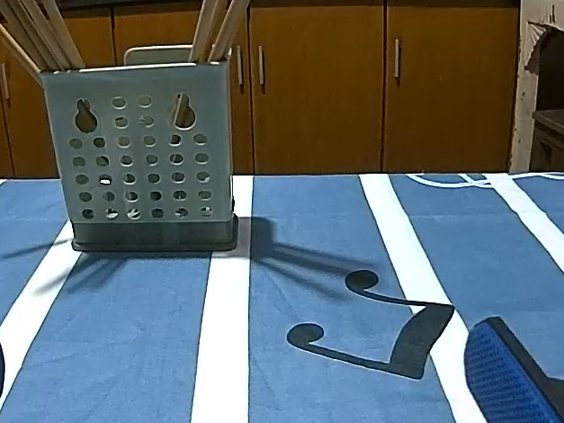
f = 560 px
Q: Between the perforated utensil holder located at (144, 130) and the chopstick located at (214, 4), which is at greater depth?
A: the perforated utensil holder
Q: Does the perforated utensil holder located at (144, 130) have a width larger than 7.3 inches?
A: no
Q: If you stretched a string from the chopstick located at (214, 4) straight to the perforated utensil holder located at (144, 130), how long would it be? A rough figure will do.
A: 0.10 metres
